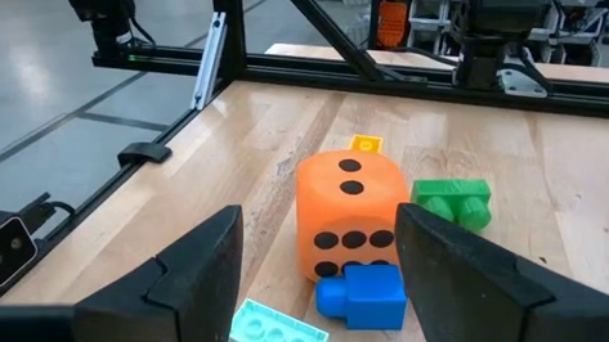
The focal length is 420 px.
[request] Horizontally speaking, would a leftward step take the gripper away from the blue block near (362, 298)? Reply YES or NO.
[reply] YES
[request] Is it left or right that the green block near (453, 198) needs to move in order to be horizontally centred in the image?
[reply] left
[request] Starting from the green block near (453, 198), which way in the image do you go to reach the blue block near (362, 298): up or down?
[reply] down
